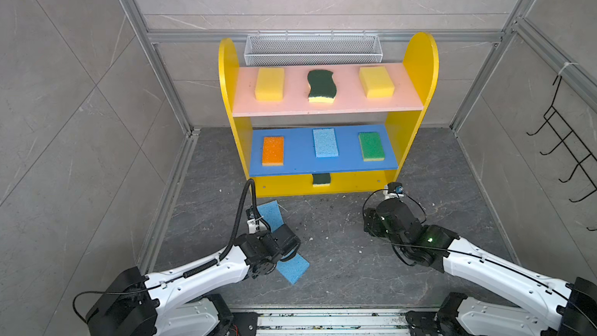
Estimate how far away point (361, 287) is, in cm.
82.2
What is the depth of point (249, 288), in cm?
82.0
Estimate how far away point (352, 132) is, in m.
0.997
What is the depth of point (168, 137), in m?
1.127
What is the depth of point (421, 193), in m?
1.026
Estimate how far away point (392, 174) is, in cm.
95.4
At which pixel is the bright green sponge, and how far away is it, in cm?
(372, 148), 94.4 cm
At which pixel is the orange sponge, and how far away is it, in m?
(273, 147), 0.947 m
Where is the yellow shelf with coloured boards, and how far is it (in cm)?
(323, 128), 100.7 cm
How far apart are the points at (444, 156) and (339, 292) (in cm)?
68.3
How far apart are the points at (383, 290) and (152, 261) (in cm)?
71.8
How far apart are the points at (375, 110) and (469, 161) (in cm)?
69.6
